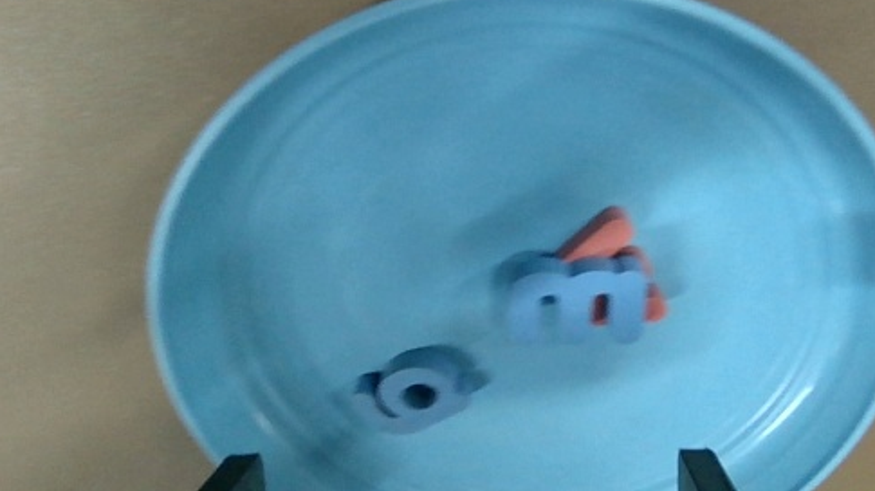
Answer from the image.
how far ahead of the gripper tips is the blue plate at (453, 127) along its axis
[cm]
2.0cm.
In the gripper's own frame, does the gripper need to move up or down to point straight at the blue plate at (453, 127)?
Up.
